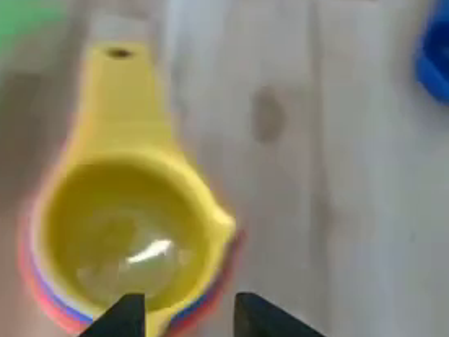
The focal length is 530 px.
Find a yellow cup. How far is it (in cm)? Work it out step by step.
Pixel: (132, 233)
Endpoints: (60, 164), (235, 223)
Size in the image = sqrt((235 - 60)^2 + (223 - 164)^2) = 185 px
Actual size: about 7.2 cm
Distance = focal length * actual size / size in the image = 530 * 7.2 / 185 = 20.6 cm
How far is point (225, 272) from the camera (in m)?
0.203
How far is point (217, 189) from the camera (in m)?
0.280
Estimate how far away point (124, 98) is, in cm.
22.5
